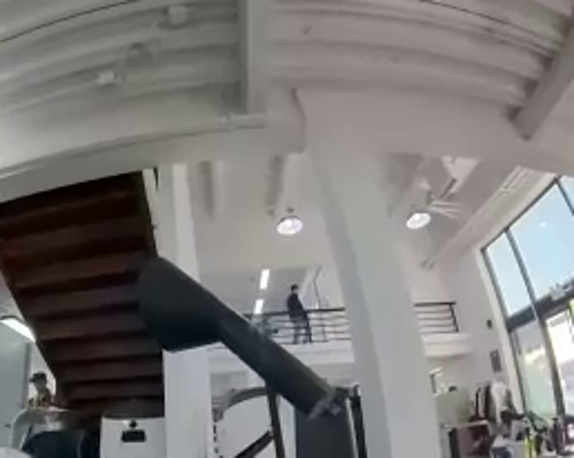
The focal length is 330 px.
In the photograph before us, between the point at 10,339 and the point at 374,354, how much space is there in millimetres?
3884

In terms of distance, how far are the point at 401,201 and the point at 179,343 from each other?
23.870ft

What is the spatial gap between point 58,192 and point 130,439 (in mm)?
1739

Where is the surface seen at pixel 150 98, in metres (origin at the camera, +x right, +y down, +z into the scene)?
(-0.709, -0.776, 1.876)

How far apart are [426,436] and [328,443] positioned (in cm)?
51.6

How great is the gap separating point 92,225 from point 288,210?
211.12 inches

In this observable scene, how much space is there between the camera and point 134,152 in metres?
1.807

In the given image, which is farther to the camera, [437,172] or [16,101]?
[437,172]

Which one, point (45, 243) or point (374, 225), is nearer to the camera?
point (374, 225)

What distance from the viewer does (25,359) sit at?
8.594 feet

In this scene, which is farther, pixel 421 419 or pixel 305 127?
pixel 305 127

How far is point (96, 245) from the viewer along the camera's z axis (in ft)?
6.955

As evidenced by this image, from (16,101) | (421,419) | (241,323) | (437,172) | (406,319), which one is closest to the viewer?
(241,323)

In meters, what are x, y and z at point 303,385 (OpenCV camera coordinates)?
(0.025, 0.158, 0.333)

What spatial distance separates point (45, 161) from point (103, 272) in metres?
0.886

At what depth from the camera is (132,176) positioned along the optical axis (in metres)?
2.102

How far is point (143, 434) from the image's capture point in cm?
161.7

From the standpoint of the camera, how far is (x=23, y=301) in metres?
2.049

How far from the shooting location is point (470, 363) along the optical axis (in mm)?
7265

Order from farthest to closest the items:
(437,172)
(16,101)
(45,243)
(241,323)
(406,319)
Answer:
(437,172)
(45,243)
(16,101)
(406,319)
(241,323)

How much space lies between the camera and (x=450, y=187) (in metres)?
6.458

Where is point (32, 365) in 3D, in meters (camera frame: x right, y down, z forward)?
(-2.705, 1.325, 2.694)

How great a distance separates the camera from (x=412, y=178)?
6.706m
